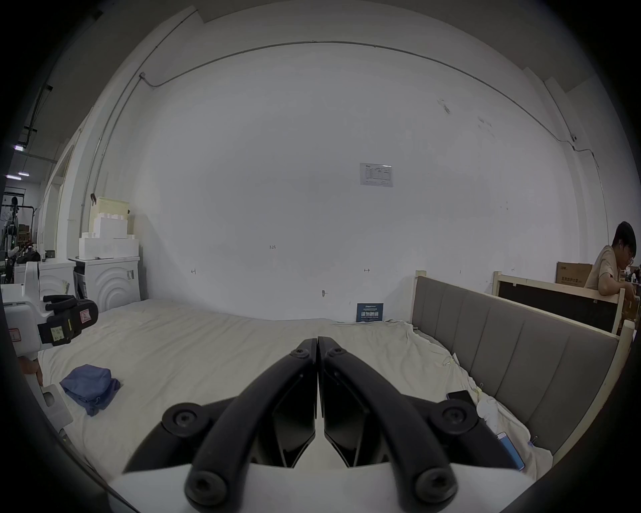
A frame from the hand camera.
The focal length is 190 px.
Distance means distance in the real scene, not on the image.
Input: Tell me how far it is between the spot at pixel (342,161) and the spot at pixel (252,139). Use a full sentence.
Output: The actual distance between the spot at pixel (342,161) and the spot at pixel (252,139) is close to 695 millimeters.
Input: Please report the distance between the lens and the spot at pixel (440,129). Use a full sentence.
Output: The spot at pixel (440,129) appears at a camera distance of 1134 millimeters.
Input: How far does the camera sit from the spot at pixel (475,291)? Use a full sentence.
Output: The depth of the spot at pixel (475,291) is 559 millimeters.
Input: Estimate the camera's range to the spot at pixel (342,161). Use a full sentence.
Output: The camera depth at the spot at pixel (342,161) is 1178 millimeters.
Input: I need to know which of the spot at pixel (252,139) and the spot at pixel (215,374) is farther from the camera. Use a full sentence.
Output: Of the spot at pixel (252,139) and the spot at pixel (215,374), the camera is farther from the spot at pixel (252,139).
